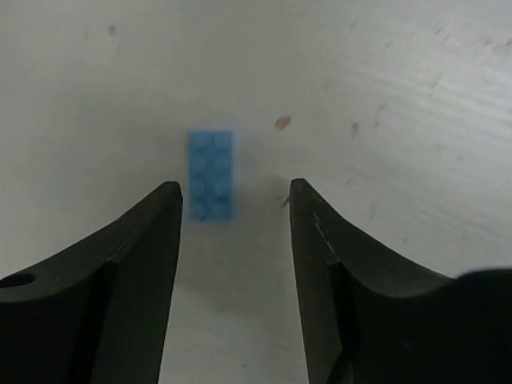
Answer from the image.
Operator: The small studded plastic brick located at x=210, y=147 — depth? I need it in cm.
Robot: 16.5 cm
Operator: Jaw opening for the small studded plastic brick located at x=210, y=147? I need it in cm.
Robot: 1.5 cm
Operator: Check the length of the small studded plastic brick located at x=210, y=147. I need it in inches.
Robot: 1.2 in
